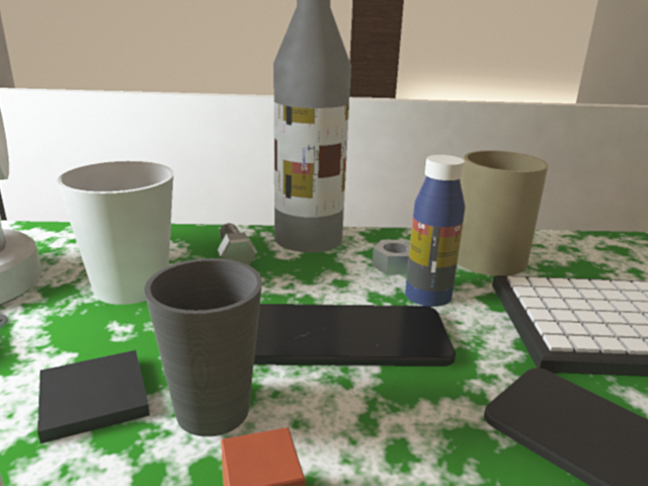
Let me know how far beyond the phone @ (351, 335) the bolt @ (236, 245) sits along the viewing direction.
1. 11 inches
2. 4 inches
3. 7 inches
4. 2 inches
2
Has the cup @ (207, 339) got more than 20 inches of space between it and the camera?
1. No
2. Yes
1
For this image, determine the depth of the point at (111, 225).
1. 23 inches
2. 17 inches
2
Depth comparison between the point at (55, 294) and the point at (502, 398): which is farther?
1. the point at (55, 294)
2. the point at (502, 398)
1
